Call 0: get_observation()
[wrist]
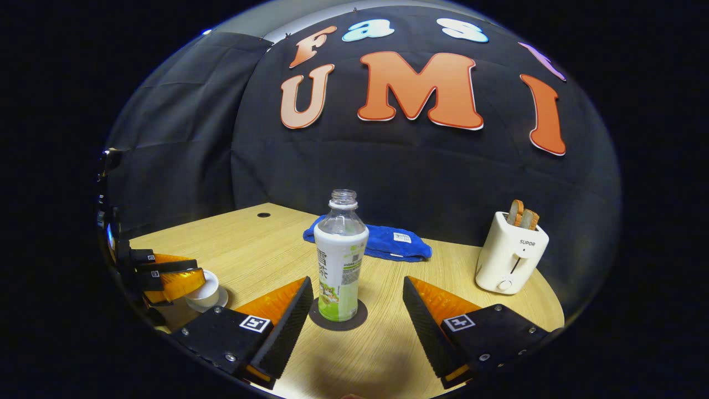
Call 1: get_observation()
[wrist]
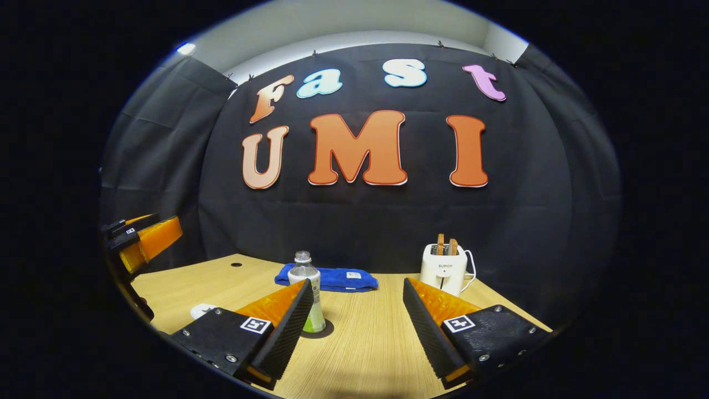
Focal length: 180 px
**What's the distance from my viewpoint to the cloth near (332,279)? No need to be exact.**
23 in

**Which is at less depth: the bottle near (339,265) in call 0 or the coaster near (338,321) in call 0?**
The bottle

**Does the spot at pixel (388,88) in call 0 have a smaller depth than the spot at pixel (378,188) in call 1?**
Yes

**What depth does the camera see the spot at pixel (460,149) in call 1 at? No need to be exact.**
22 in

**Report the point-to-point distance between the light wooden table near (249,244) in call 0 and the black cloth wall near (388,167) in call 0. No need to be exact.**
20 in

